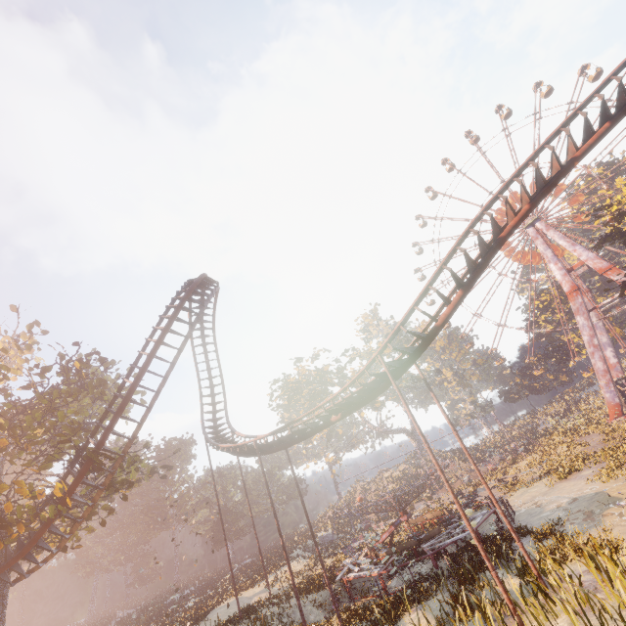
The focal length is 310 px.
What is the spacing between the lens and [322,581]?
22.0m

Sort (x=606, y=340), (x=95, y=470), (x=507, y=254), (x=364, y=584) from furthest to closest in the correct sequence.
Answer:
1. (x=507, y=254)
2. (x=606, y=340)
3. (x=364, y=584)
4. (x=95, y=470)

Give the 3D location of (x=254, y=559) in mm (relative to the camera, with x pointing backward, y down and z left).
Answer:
(-47000, 37086, 8739)

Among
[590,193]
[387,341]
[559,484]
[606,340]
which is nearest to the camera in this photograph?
[387,341]

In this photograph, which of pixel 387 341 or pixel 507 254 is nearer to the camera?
pixel 387 341

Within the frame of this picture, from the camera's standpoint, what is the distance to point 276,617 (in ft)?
62.5

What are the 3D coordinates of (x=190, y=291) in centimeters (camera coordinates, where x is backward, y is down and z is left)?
(-2086, -140, 818)

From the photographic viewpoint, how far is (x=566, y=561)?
12688 millimetres

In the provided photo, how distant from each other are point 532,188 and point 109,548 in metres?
120

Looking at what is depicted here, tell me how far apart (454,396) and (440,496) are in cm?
4155

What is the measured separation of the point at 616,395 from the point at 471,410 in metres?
41.1

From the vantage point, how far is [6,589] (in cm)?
1614

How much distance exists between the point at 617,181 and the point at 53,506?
9181 centimetres

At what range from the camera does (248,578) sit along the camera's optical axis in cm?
3444

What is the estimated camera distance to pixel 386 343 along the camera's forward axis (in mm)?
13203

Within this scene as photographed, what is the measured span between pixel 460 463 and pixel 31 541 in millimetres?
50570

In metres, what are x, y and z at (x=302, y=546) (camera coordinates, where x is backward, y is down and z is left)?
(-41.88, 31.21, 1.37)

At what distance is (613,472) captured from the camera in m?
19.2

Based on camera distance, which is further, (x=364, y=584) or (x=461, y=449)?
(x=461, y=449)

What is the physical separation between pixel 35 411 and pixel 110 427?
6.09 metres

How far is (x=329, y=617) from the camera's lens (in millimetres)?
18328

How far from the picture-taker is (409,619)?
13.4 meters

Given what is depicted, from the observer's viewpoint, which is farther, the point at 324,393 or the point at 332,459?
the point at 332,459
